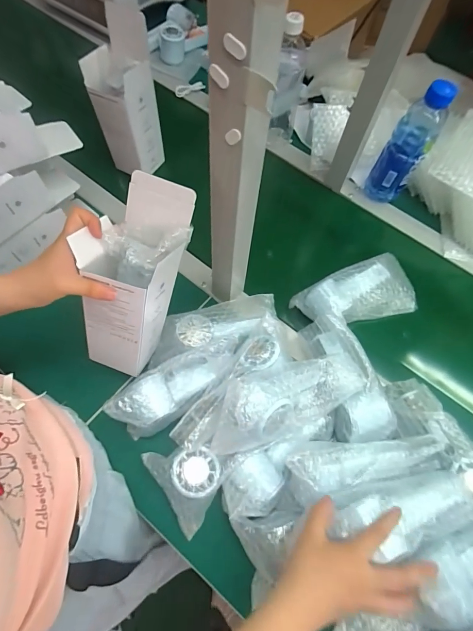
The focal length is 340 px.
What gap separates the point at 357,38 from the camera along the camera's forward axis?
0.700m

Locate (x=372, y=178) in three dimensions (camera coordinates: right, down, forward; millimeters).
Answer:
(276, -278, 689)

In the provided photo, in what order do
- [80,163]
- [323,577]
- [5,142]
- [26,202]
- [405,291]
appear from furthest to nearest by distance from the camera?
[80,163] > [405,291] > [26,202] > [5,142] > [323,577]

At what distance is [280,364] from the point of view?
17.53 inches

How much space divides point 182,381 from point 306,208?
493 millimetres

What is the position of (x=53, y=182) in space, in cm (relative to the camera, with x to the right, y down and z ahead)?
(-30.0, -21.7, 55.5)

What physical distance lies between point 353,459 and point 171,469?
0.715 ft

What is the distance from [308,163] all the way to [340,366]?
46.6 cm

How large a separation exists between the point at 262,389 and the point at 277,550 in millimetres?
177

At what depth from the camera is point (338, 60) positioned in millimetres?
735

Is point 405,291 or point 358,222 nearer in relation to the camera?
point 405,291

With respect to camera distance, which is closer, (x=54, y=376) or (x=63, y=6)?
(x=54, y=376)

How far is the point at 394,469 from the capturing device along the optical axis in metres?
0.405

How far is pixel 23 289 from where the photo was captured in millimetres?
342

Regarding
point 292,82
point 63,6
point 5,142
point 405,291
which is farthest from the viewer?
point 63,6

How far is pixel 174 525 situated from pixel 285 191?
65.2 cm

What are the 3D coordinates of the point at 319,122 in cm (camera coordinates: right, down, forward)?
(16.5, -38.5, 67.6)

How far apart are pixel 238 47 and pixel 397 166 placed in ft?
1.621

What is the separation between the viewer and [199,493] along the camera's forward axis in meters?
0.397

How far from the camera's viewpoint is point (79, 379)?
18.35 inches

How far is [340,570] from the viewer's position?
12.57 inches

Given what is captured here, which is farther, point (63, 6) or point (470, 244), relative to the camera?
point (63, 6)

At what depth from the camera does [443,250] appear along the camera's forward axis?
2.119ft
